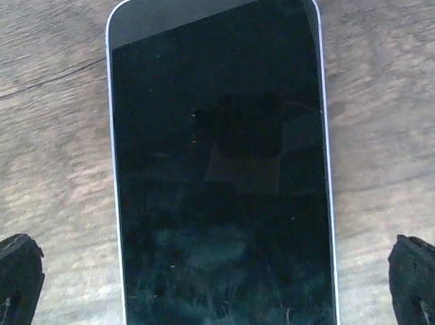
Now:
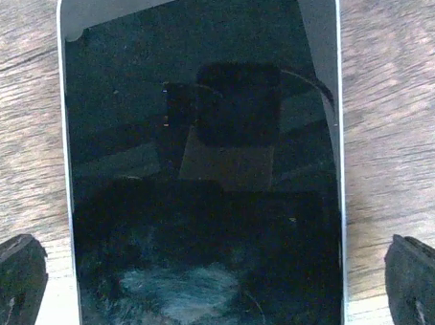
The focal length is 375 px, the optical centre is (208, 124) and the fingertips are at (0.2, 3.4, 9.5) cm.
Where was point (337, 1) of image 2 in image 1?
[319, 17]
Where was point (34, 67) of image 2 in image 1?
[86, 74]
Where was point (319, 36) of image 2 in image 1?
[307, 47]
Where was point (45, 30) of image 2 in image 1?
[95, 45]
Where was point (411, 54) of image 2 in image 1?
[381, 56]
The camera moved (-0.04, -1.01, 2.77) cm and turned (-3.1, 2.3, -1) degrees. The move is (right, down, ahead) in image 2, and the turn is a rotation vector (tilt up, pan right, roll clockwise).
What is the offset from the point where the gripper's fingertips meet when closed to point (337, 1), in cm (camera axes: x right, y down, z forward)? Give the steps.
Same point in image 1: (319, 17)
Lens distortion: small
With the camera's turn undone = (319, 17) rotated by (3.1, -2.3, 1) degrees = (307, -2)
Disparity in x = 307 - 337 = -30 px
Pixels from centre = 307 - 208 = 99 px
Depth = (focal length * move right - pixels from centre * move ahead) / disparity = (375 * (-0.04) - 99 * 2.77) / (-30) = (-15 - 274.23) / (-30) = -289.23 / (-30) = 9.6 cm
Right of the camera = (x - centre x) * depth / focal length = (337 - 208) * 9.6 / 375 = 3.3 cm
Down from the camera = (y - centre y) * depth / focal length = (1 - 124) * 9.6 / 375 = -3.1 cm
From the fingertips = (right, down, depth) - fingertips = (3.3, -3.1, 9.6) - (0.2, 3.4, 9.5) = (3.1, -6.5, 0.1) cm
If I closed now, would that point be between the fingertips? no
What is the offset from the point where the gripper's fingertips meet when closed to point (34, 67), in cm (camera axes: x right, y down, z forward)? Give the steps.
Same point in image 1: (86, 74)
Lens distortion: small
With the camera's turn undone = (86, 74) rotated by (3.1, -2.3, 1) degrees = (69, 50)
Disparity in x = 69 - 34 = 35 px
Pixels from centre = 69 - 208 = -139 px
Depth = (focal length * move right - pixels from centre * move ahead) / disparity = (375 * (-0.04) - (-139) * 2.77) / 35 = (-15 - (-385.03)) / 35 = 370.03 / 35 = 10.6 cm
Right of the camera = (x - centre x) * depth / focal length = (34 - 208) * 10.6 / 375 = -4.9 cm
Down from the camera = (y - centre y) * depth / focal length = (67 - 124) * 10.6 / 375 = -1.6 cm
From the fingertips = (right, down, depth) - fingertips = (-4.9, -1.6, 10.6) - (0.2, 3.4, 9.5) = (-5.1, -5.0, 1.1) cm
If I closed now, would that point be between the fingertips? no
